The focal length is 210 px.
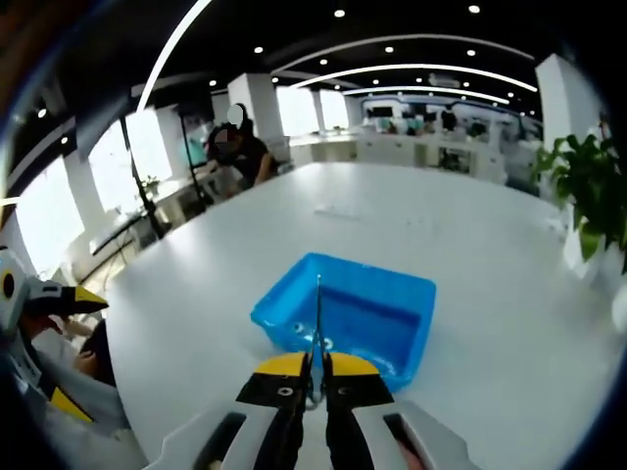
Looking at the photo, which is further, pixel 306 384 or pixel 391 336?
pixel 391 336

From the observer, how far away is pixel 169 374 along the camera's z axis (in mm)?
186

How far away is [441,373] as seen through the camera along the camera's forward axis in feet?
0.52

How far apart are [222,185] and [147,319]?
2102mm

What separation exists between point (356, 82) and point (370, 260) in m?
5.99

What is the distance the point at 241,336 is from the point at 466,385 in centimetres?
27.3

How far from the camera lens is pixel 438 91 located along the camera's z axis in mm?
3128

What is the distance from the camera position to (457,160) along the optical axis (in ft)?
10.66

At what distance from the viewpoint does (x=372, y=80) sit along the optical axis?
155.57 inches

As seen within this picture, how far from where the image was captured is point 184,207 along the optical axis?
2.25m

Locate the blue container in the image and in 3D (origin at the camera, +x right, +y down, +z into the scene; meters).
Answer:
(372, 313), at (0.070, 0.079, 0.242)

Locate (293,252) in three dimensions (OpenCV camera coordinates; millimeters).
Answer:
(-43, 3, 385)

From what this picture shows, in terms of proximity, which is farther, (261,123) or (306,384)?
(261,123)

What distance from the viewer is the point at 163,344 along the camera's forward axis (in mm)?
228

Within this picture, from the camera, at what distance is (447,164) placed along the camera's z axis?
11.212 ft

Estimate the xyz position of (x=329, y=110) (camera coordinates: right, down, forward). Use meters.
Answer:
(0.364, -3.816, 4.702)

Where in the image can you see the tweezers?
(318,317)

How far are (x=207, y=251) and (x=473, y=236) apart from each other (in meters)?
0.59

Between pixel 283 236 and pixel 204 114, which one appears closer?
pixel 283 236
